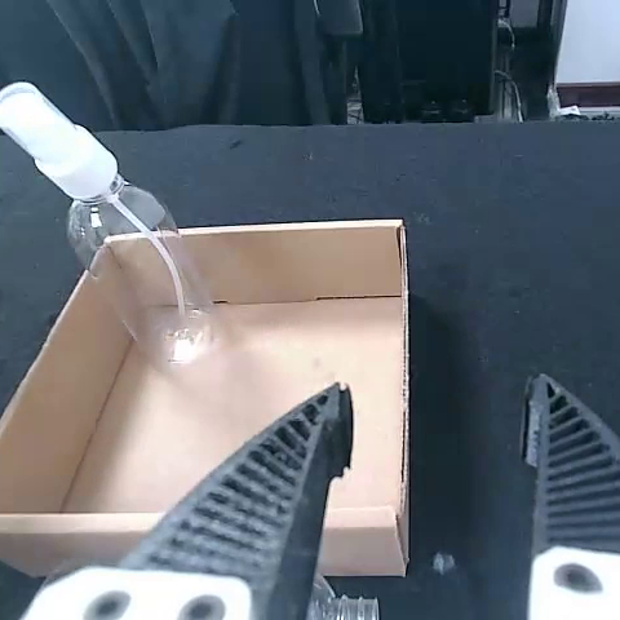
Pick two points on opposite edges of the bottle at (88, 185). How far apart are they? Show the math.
Real span ≈ 13.7 cm
Opposite edges: (17, 83), (203, 350)
Span in pixels = √((203 − 17)² + (350 − 83)²) = 325 px
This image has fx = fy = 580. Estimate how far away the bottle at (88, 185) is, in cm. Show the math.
Distance from the camera = focal length × real span / span in pixels = 580 × 13.7 / 325 = 24.4 cm
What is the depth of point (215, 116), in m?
0.614
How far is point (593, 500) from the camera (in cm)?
9.2
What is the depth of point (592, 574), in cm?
7.7
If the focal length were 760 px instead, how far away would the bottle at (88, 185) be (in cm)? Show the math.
Distance from the camera = focal length × real span / span in pixels = 760 × 13.7 / 325 = 32.0 cm
